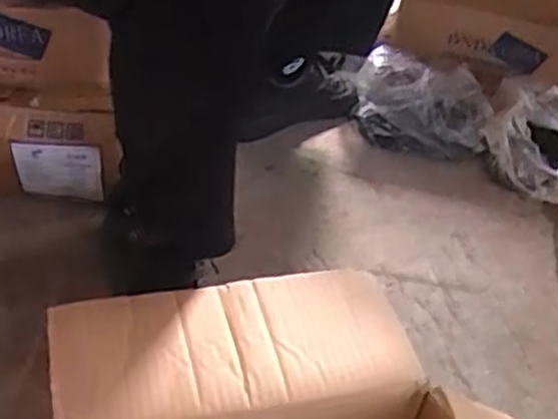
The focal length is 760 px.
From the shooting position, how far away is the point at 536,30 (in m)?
1.146

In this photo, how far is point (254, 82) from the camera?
102.7 centimetres

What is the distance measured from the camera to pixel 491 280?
924 millimetres

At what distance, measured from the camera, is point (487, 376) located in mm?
813

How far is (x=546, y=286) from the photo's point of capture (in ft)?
3.019

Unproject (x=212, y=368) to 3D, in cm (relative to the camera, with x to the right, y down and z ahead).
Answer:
(-5.4, 12.9, 61.4)

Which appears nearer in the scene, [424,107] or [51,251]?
[51,251]

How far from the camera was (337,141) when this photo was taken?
3.609 ft

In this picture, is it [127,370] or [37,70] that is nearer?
[127,370]

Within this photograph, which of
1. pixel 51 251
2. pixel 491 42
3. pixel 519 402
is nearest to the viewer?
pixel 519 402

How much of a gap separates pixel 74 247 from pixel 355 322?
15.04 inches

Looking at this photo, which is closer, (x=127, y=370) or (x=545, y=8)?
(x=127, y=370)

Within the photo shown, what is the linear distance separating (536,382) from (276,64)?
50.9cm

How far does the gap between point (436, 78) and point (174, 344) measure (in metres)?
0.642

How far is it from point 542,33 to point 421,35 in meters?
0.182

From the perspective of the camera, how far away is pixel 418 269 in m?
0.927

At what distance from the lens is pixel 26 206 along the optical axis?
90.5 centimetres

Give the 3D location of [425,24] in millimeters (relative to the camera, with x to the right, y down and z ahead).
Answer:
(228, -288, 1178)

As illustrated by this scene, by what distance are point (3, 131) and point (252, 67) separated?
33.2 centimetres

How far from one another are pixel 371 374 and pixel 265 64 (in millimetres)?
506

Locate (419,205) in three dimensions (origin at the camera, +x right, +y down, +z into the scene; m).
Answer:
(0.188, -0.005, 1.012)

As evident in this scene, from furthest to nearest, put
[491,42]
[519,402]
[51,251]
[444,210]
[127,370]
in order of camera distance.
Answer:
[491,42] → [444,210] → [51,251] → [519,402] → [127,370]

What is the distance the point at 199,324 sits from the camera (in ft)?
2.121
